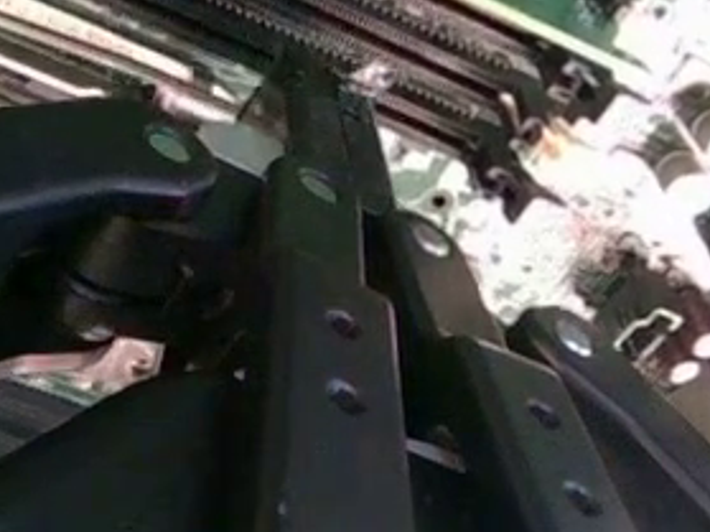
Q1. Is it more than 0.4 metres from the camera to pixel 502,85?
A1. no

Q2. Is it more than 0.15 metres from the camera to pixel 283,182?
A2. no

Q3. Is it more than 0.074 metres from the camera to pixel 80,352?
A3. yes

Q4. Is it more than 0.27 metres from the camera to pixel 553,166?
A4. no

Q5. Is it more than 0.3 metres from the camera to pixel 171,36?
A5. no

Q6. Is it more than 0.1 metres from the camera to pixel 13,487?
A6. no

